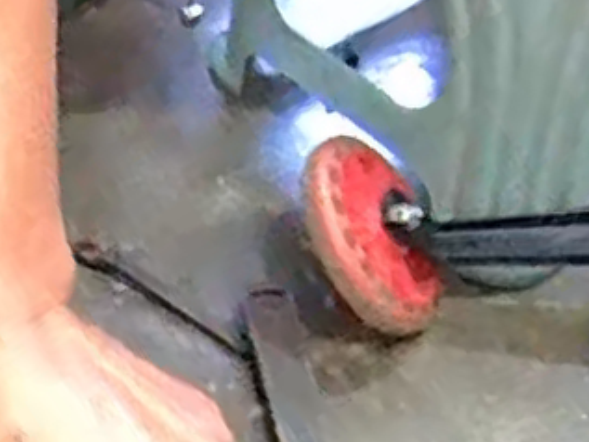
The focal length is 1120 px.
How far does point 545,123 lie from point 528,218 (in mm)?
53

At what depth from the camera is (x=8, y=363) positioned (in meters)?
0.304

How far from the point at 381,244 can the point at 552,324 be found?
0.353 feet

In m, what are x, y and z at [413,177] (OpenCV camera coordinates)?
(0.062, -0.023, 0.601)

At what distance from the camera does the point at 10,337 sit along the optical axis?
1.013 feet

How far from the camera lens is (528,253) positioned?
1.906 feet

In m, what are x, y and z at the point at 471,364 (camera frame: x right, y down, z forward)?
(0.088, 0.073, 0.570)

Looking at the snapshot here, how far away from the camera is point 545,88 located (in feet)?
1.809

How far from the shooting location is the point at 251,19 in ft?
2.272

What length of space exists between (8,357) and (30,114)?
0.252 feet

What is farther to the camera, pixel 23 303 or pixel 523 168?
pixel 523 168

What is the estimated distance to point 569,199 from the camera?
1.931 feet

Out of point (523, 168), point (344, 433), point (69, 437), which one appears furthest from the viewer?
point (523, 168)

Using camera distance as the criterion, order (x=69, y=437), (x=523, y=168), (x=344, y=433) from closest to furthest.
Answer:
(x=69, y=437) → (x=344, y=433) → (x=523, y=168)

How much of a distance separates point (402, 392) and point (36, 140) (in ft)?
0.900

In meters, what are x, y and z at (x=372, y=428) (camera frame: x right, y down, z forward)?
(0.037, 0.098, 0.532)

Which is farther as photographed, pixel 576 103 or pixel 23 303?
pixel 576 103

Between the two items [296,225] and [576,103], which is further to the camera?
[296,225]

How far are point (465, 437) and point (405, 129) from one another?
0.542 ft

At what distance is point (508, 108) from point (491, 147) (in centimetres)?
2.3

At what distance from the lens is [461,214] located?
1.924 ft

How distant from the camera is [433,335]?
1.921ft

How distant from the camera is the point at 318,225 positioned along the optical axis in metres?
0.534
